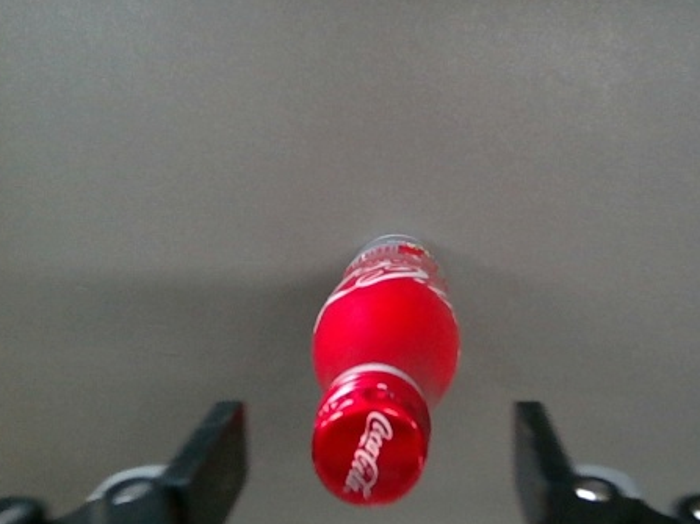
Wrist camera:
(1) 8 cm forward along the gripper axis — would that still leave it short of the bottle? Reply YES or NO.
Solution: NO
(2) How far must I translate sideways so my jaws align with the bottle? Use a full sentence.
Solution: The sideways correction needed to align the end effector with the bottle is 0.3 cm right.
